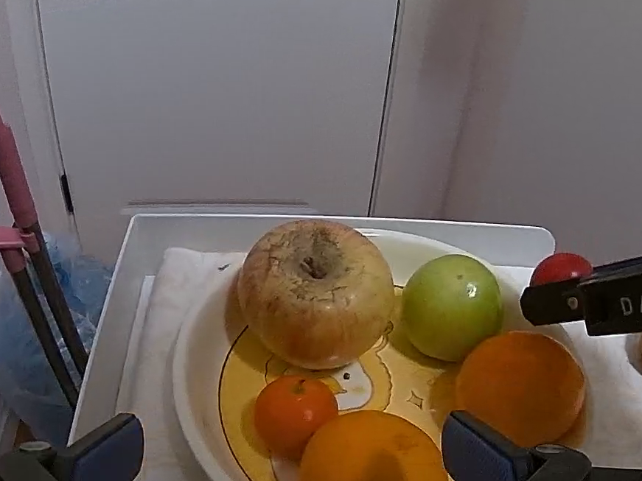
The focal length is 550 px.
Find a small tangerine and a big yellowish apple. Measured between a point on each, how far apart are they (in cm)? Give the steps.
Small tangerine: at (296, 416), depth ≈ 21.2 cm
Big yellowish apple: at (313, 294), depth ≈ 22.6 cm
Offset in the image plane ≈ 4.8 cm
Depth offset = 22.6 - 21.2 = 1.4 cm
Straight-line distance = sqrt(offset in the image plane^2 + depth offset^2) = sqrt(4.8^2 + 1.4^2) = 5.0 cm
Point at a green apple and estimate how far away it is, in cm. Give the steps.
Position in the image: (450, 304)
Edges: (408, 339), (493, 272)
Apparent size = sqrt((493 - 408)^2 + (339 - 272)^2) = 108 px
Actual size ≈ 5.3 cm
Distance = focal length * actual size / apparent size = 550 * 5.3 / 108 = 27.0 cm
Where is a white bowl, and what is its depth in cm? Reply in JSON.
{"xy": [191, 374], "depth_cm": 22.8}
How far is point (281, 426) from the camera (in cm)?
21.2
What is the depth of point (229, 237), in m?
0.306
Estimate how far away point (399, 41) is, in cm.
100.5
